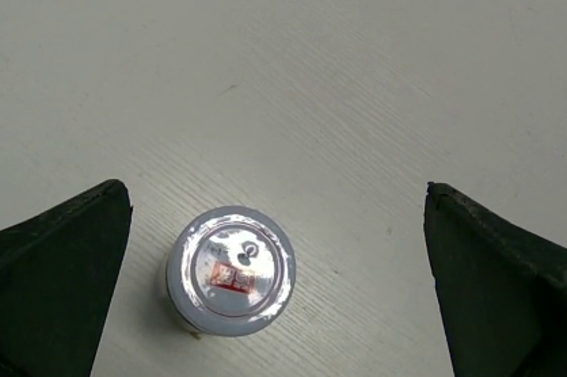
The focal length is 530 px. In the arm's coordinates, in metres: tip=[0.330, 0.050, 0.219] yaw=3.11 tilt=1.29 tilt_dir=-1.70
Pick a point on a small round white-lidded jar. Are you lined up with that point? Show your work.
Small round white-lidded jar: pixel (227, 281)
Spot straight below the gripper: (202, 255)
Error right in the picture ≈ 0.012 m
Error up in the picture ≈ -0.011 m
Picture right, in the arm's axes = (cos(yaw), sin(yaw)) = (cos(3.11), sin(3.11)) = (-1.000, 0.032)
Picture up, in the arm's axes = (-sin(yaw), cos(yaw)) = (-0.032, -1.000)
Move = error right × picture right + error up × picture up = 0.012 × (-1.000, 0.032) + (-0.011) × (-0.032, -1.000) = (-0.012, 0.011) m
Target = tip + move = (0.330, 0.050) + (-0.012, 0.011) = (0.318, 0.061) m
Distance to move = √((-0.012)² + 0.011²) = 0.016 m
Lined up (within 0.02 m)? 0.016 < 0.02, so yes
